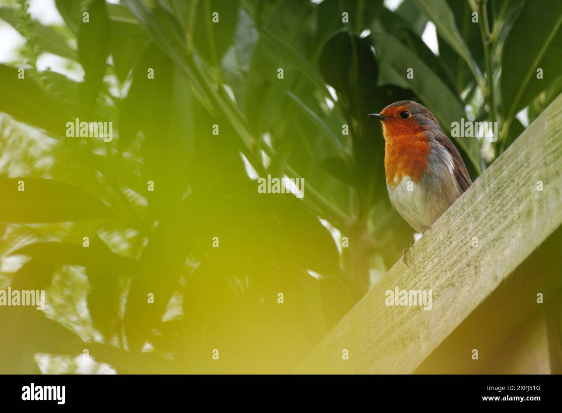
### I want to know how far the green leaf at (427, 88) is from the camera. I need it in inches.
The estimated depth of the green leaf at (427, 88) from the camera is 25.2 inches.

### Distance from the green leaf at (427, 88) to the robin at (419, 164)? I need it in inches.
Measured in 3D, the distance from the robin at (419, 164) to the green leaf at (427, 88) is 3.7 inches.

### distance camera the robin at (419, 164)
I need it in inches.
Relative to the camera, the robin at (419, 164) sits at a depth of 28.4 inches.

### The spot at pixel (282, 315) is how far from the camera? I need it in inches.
Measured from the camera, the spot at pixel (282, 315) is 23.8 inches away.

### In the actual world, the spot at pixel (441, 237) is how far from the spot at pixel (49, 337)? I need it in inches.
A straight line from the spot at pixel (441, 237) to the spot at pixel (49, 337) would be 10.5 inches long.

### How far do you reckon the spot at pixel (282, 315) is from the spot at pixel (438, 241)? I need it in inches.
The straight-line distance between the spot at pixel (282, 315) and the spot at pixel (438, 241) is 5.3 inches.

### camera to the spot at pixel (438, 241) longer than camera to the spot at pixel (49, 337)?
no

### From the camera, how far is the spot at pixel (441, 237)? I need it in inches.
From the viewpoint of this photo, the spot at pixel (441, 237) is 20.1 inches away.

